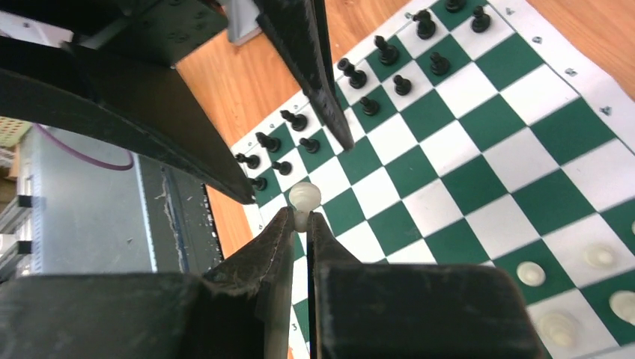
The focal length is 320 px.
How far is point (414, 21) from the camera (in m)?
0.286
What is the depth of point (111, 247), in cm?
51.5
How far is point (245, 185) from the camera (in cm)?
16.5
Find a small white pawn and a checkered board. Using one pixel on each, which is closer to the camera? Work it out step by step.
Small white pawn: pixel (530, 272), depth ≈ 22.4 cm
Checkered board: pixel (484, 177), depth ≈ 25.3 cm
Compare the depths: 22.4 < 25.3
Answer: small white pawn
